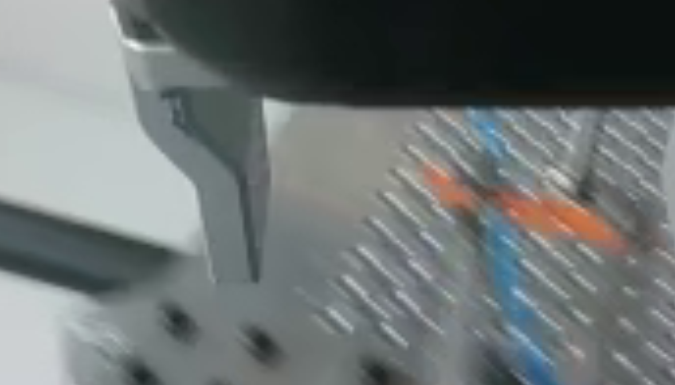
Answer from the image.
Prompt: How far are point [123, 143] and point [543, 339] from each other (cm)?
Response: 139.9 centimetres.

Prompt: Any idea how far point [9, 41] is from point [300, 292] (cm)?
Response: 149.7 centimetres.

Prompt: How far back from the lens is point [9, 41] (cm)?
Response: 182.7 centimetres.

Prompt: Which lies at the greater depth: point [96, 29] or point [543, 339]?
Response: Point [96, 29].

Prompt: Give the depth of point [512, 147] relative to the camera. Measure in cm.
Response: 53.4 centimetres.

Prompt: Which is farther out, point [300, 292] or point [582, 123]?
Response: Point [582, 123].

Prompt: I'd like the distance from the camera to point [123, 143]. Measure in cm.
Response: 176.5 centimetres.

